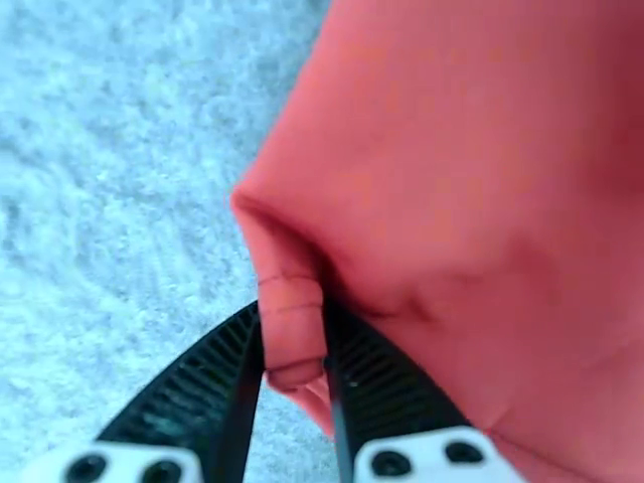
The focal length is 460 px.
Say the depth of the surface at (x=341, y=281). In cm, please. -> 13.8 centimetres
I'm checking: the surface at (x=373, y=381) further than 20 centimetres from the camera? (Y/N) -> N
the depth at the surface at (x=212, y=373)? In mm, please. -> 99 millimetres
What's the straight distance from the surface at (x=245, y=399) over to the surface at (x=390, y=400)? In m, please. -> 0.033 metres
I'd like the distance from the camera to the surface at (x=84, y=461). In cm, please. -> 7.5 centimetres
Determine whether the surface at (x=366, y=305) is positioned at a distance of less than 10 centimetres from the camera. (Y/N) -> N
